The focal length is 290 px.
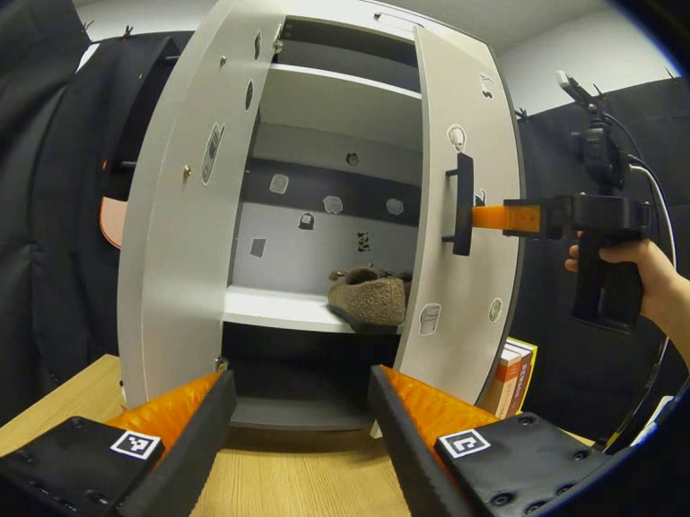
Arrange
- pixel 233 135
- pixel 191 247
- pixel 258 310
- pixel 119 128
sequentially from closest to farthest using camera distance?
pixel 191 247 < pixel 233 135 < pixel 258 310 < pixel 119 128

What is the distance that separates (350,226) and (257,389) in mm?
474

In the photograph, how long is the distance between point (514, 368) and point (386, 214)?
52.0 cm

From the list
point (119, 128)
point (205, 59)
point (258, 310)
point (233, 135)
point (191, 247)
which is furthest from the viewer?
point (119, 128)

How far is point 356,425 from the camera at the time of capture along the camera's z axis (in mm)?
405

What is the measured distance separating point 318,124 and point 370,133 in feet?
0.437

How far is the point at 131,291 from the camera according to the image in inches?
3.96

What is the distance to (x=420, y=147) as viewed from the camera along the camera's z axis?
2.320 ft

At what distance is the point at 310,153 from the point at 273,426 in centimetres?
66.5

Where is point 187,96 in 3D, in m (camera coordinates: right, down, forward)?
(-0.075, -0.091, 0.104)

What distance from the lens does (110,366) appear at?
0.593 m

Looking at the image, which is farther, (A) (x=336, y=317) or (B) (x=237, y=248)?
(B) (x=237, y=248)

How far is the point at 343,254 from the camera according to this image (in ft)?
2.331

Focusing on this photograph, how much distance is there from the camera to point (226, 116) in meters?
0.199

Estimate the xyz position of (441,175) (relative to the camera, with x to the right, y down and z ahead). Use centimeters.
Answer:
(13.1, -12.1, 34.9)

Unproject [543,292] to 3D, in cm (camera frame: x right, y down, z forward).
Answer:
(93.4, 19.1, 109.9)

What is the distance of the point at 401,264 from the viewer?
757 mm

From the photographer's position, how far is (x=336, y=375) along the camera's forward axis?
2.001 feet

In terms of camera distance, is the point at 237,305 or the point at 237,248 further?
the point at 237,248

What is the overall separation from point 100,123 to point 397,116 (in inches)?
36.09

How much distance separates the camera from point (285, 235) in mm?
667

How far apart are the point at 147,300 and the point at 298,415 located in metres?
0.415

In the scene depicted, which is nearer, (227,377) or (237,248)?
(227,377)
